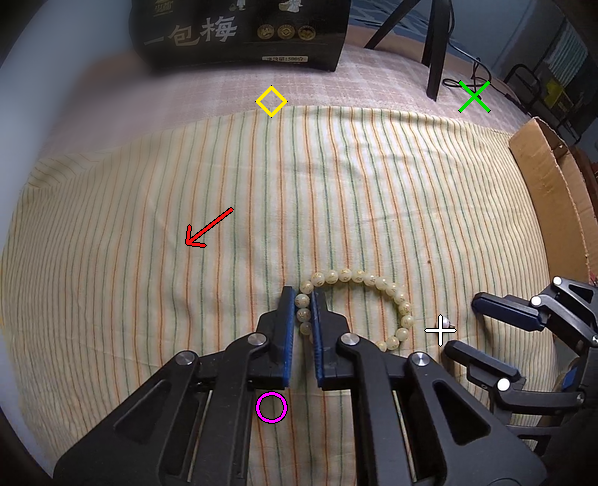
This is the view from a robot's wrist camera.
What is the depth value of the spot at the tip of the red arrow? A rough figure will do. 12 cm
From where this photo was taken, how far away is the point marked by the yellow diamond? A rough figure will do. 17 cm
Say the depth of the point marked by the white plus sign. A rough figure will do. 11 cm
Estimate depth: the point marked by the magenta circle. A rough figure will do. 10 cm
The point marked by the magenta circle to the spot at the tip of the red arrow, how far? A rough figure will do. 10 cm
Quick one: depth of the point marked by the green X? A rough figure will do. 23 cm
